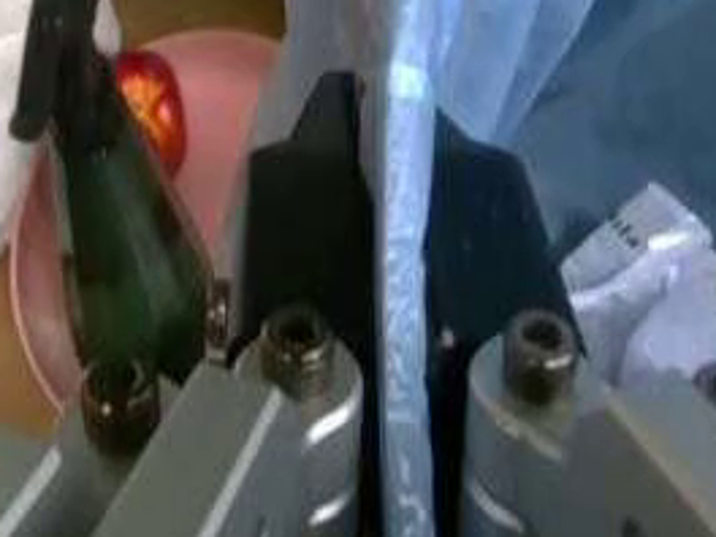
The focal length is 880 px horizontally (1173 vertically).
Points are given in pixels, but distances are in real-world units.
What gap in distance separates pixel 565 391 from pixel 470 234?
0.073 feet

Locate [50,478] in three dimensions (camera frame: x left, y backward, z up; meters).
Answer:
(0.029, -0.082, -0.014)

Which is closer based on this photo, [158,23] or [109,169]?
[109,169]

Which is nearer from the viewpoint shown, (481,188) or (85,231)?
(481,188)

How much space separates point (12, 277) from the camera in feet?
1.70

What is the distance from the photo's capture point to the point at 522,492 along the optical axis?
9.2cm

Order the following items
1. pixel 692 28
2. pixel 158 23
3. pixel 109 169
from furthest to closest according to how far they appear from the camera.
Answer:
pixel 158 23 → pixel 109 169 → pixel 692 28

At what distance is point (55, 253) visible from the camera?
0.54 metres

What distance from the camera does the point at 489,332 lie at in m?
0.10

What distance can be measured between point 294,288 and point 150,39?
1.789 ft

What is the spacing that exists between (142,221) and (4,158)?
150 millimetres

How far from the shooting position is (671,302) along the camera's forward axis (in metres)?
0.27

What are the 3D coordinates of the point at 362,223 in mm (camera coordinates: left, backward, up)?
(0, -109, 4)

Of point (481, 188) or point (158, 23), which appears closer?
point (481, 188)

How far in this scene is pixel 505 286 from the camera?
104mm

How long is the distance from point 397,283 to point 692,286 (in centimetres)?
19.8

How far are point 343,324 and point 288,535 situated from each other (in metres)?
0.02

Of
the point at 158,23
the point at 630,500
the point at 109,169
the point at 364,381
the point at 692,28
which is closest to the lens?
the point at 630,500

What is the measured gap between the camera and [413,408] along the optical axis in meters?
0.10

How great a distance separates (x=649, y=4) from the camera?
0.23 m

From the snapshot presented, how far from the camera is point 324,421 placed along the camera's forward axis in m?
0.09

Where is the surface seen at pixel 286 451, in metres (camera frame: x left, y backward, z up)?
(0.007, -0.086, -0.013)
